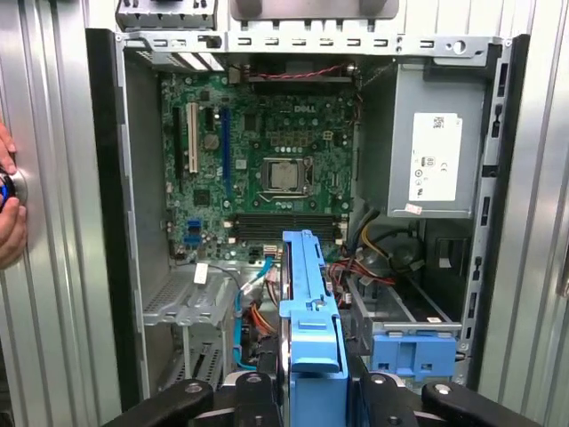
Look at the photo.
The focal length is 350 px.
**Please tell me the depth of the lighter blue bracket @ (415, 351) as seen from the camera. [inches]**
approx. 13.4 inches

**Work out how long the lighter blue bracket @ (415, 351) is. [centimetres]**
approx. 8.2 centimetres

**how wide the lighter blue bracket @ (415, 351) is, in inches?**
approx. 1.7 inches

